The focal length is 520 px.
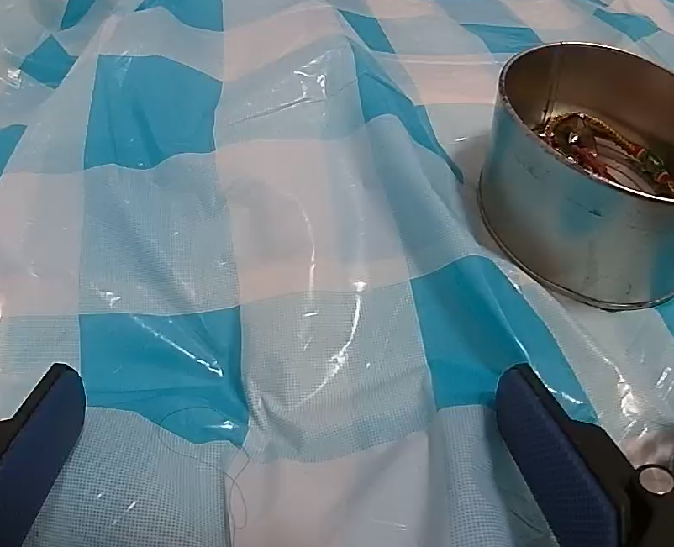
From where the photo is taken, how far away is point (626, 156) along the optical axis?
197 millimetres

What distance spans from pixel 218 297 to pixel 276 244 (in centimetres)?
2.5

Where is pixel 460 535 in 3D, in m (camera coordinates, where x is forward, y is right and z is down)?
(0.092, 0.025, 0.053)

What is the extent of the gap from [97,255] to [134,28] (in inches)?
4.63

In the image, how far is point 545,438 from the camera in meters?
0.092

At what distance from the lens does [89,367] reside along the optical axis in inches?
5.80

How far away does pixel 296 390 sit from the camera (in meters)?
0.142

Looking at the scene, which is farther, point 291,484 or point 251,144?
point 251,144

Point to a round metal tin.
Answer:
[615,183]

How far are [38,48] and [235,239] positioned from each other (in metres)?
0.207

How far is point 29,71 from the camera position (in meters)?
0.241

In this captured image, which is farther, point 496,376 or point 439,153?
point 439,153

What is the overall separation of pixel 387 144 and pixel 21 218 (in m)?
0.132

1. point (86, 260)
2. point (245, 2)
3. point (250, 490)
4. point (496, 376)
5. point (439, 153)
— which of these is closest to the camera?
point (250, 490)

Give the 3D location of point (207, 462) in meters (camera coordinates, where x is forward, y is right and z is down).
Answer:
(0.120, -0.031, 0.048)

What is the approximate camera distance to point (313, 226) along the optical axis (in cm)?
16.1

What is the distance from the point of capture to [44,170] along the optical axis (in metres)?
0.166

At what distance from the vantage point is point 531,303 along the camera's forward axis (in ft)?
0.504
